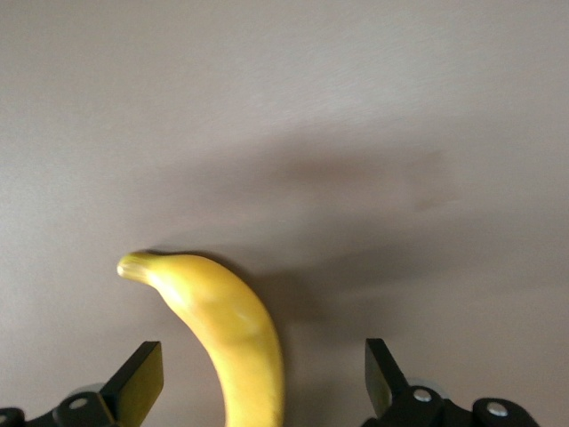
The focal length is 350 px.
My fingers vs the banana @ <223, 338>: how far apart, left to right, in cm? left: 2.6 cm
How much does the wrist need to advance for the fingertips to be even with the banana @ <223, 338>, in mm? 30 mm
